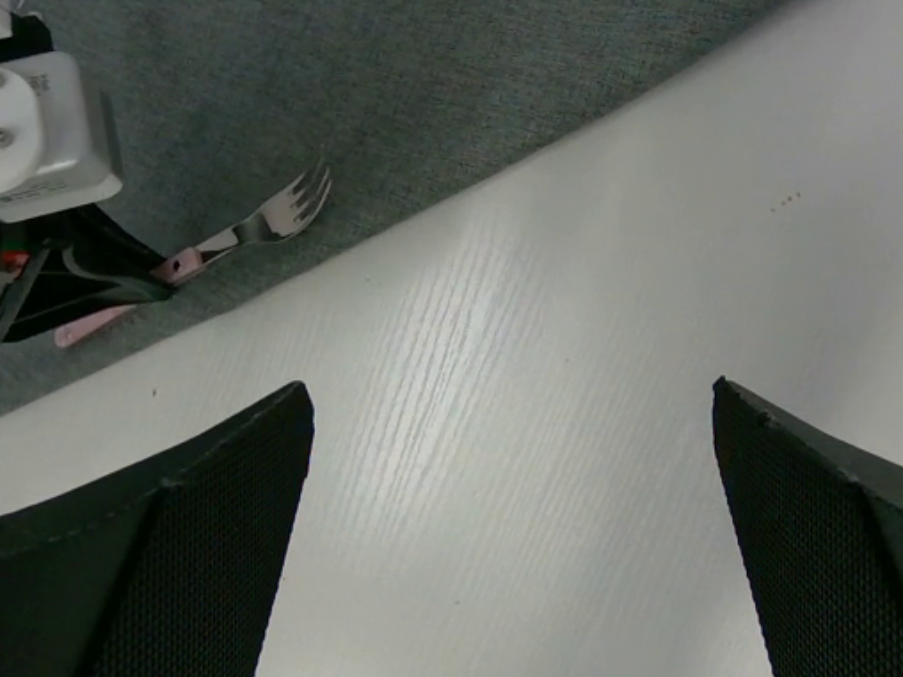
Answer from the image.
Q: Determine the left-right offset of the dark grey square cloth napkin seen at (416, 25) from the fingertips.
A: 4.6 centimetres to the left.
Q: Looking down the gripper's axis, how far ahead of the tips is the dark grey square cloth napkin?
A: 24.2 centimetres.
